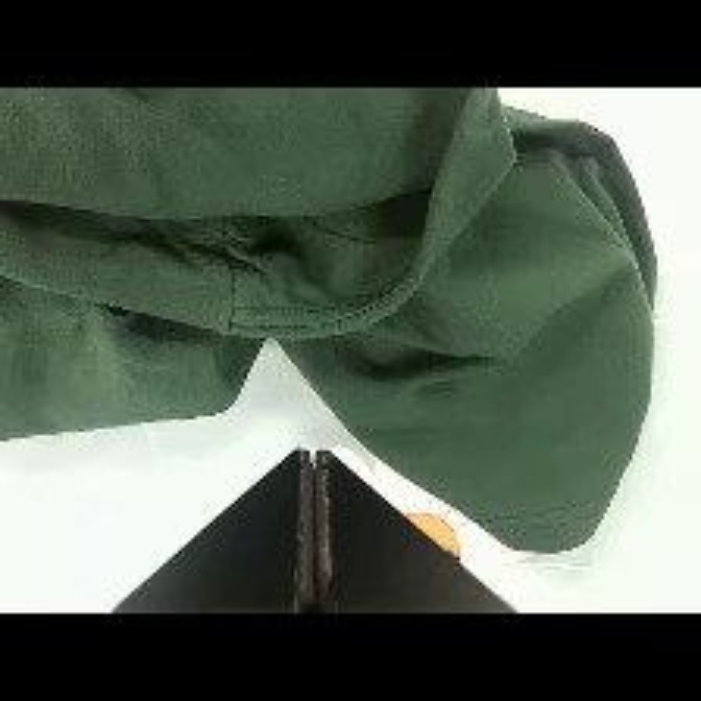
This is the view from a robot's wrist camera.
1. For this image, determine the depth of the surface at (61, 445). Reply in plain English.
It's roughly 29.4 centimeters from the lens.
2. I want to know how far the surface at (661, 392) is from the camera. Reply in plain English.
Roughly 32.8 centimeters.
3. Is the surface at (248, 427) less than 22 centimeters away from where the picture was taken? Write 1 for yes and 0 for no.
0
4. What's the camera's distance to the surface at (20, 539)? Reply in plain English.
I'd estimate 29.8 centimeters.
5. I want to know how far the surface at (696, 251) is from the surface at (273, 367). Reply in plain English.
Close to 18.7 centimeters.
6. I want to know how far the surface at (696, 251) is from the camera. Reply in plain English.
The camera is 32.1 centimeters from the surface at (696, 251).
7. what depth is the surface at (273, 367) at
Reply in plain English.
It's roughly 30.1 centimeters from the lens.
